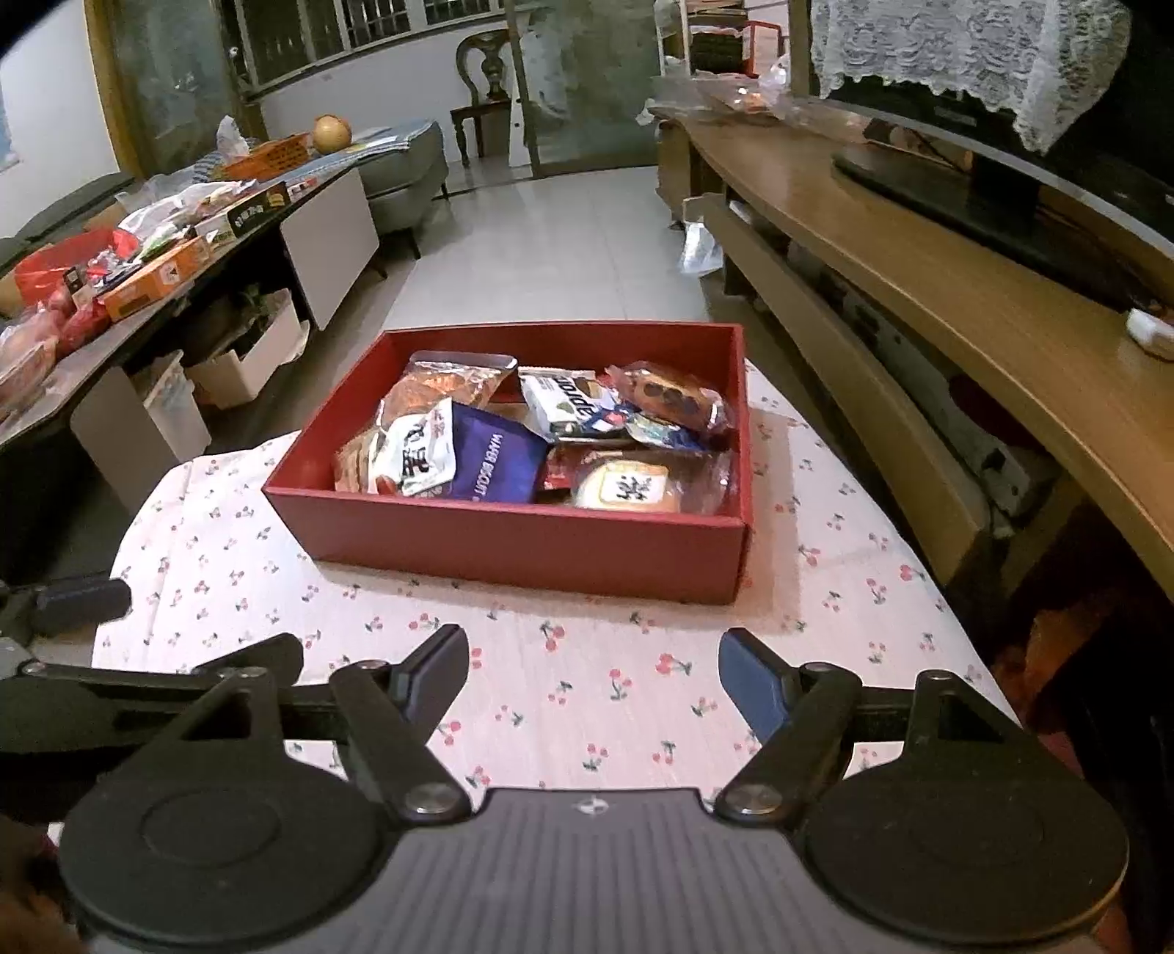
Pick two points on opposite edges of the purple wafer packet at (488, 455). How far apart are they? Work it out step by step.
Physical size: about 5.7 cm
Edges: (453, 451), (543, 463)
Apparent size = sqrt((543 - 453)^2 + (463 - 451)^2) = 91 px
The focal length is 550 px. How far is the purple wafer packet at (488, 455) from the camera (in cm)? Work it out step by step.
Depth = focal length * physical size / apparent size = 550 * 5.7 / 91 = 34.5 cm
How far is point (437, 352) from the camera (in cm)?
41.5
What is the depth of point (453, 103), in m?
2.762
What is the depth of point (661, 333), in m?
0.374
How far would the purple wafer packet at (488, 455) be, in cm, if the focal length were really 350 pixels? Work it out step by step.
Depth = focal length * physical size / apparent size = 350 * 5.7 / 91 = 21.9 cm
